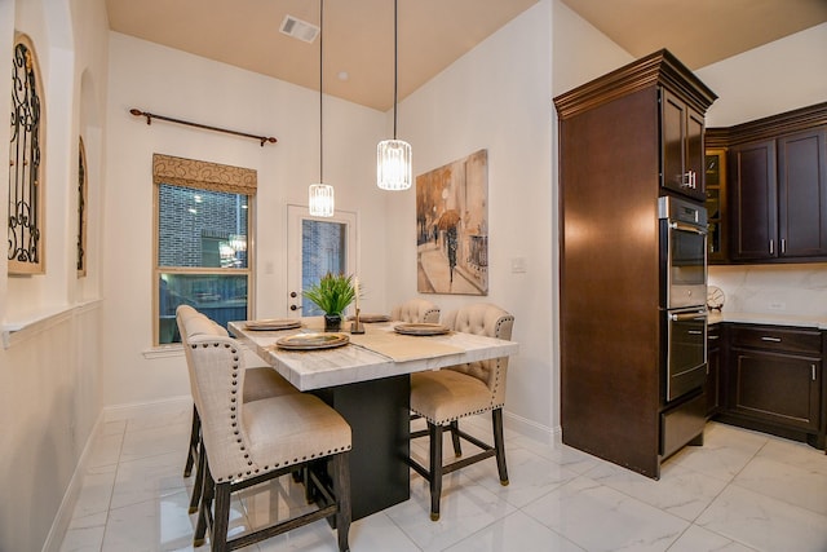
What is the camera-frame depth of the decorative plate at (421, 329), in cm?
229.9
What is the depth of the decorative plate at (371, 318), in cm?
303.7
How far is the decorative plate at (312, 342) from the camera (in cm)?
189.2
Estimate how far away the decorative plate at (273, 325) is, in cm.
257.6
